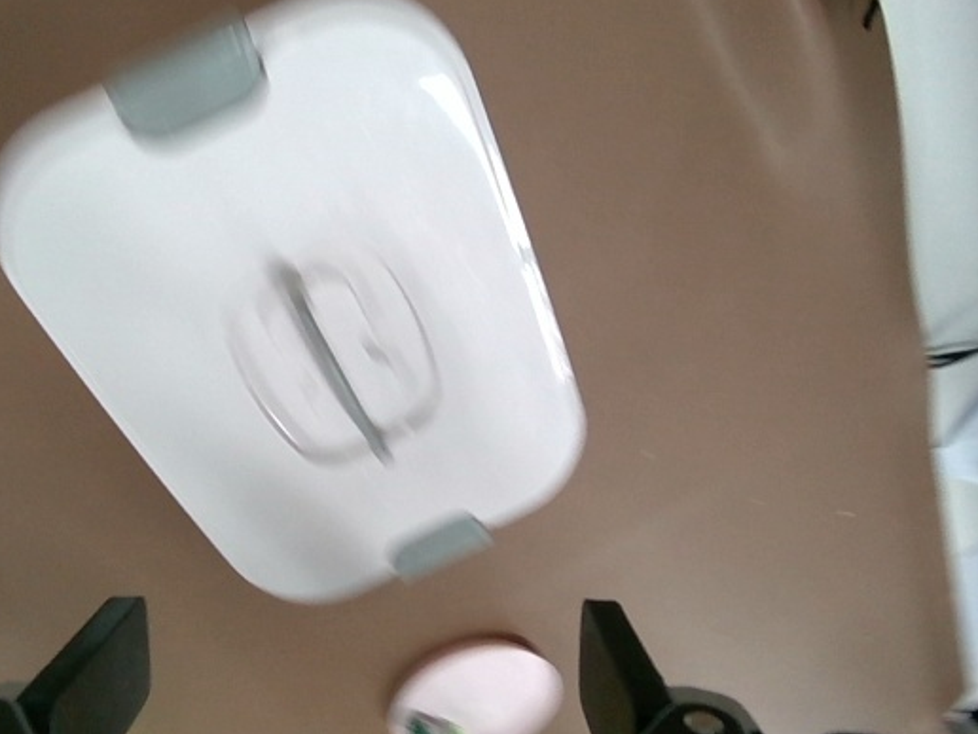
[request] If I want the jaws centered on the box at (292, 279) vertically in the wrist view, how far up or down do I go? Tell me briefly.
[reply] Around 9 cm up, I think.
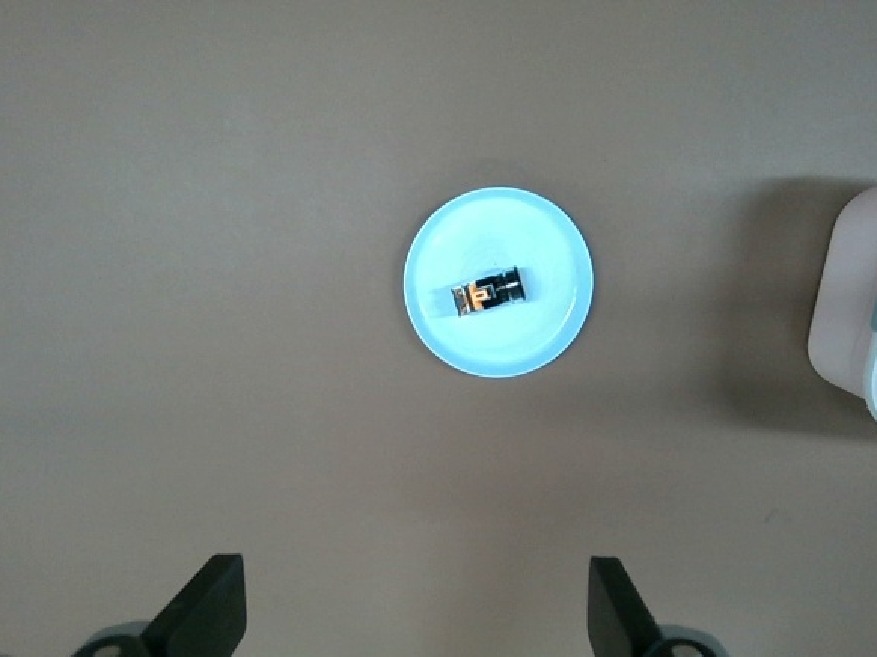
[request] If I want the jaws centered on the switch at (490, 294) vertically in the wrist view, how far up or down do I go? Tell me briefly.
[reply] Around 10 cm up, I think.
